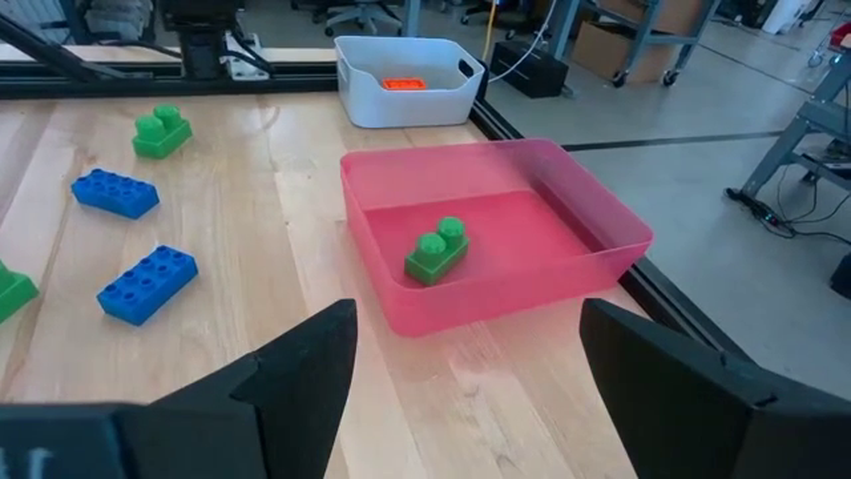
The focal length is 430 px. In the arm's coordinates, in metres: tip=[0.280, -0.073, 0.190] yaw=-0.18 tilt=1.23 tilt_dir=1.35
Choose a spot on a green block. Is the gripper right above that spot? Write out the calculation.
Green block: at (439, 253)
Where the gripper would land: below the picture
Error right in the picture ≈ 0.019 m
Error up in the picture ≈ 0.203 m
Picture right, in the arm's axes = (cos(yaw), sin(yaw)) = (cos(-0.18), sin(-0.18)) = (0.984, -0.179)
Picture up, in the arm's axes = (-sin(yaw), cos(yaw)) = (0.179, 0.984)
Move = error right * picture right + error up * picture up = 0.019 * (0.984, -0.179) + 0.203 * (0.179, 0.984) = (0.055, 0.196) m
Goal = tip + move = (0.280, -0.073) + (0.055, 0.196) = (0.335, 0.123) m
Distance to move = sqrt(0.055^2 + 0.196^2) = 0.204 m
Lined up (within 0.02 m)? 0.204 >= 0.02, so no
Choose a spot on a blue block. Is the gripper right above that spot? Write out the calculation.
Blue block: at (142, 288)
Where the gripper would land: below the picture
Error right in the picture ≈ -0.197 m
Error up in the picture ≈ 0.145 m
Picture right, in the arm's axes = (cos(yaw), sin(yaw)) = (cos(-0.18), sin(-0.18)) = (0.984, -0.179)
Picture up, in the arm's axes = (-sin(yaw), cos(yaw)) = (0.179, 0.984)
Move = error right * picture right + error up * picture up = -0.197 * (0.984, -0.179) + 0.145 * (0.179, 0.984) = (-0.168, 0.178) m
Goal = tip + move = (0.280, -0.073) + (-0.168, 0.178) = (0.112, 0.105) m
Distance to move = sqrt((-0.168)^2 + 0.178^2) = 0.245 m
Lined up (within 0.02 m)? 0.245 >= 0.02, so no
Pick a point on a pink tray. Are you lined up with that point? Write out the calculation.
Pink tray: at (560, 238)
Where the gripper would land: below the picture
Error right in the picture ≈ 0.155 m
Error up in the picture ≈ 0.279 m
Picture right, in the arm's axes = (cos(yaw), sin(yaw)) = (cos(-0.18), sin(-0.18)) = (0.984, -0.179)
Picture up, in the arm's axes = (-sin(yaw), cos(yaw)) = (0.179, 0.984)
Move = error right * picture right + error up * picture up = 0.155 * (0.984, -0.179) + 0.279 * (0.179, 0.984) = (0.202, 0.247) m
Goal = tip + move = (0.280, -0.073) + (0.202, 0.247) = (0.482, 0.174) m
Distance to move = sqrt(0.202^2 + 0.247^2) = 0.319 m
Lined up (within 0.02 m)? 0.319 >= 0.02, so no
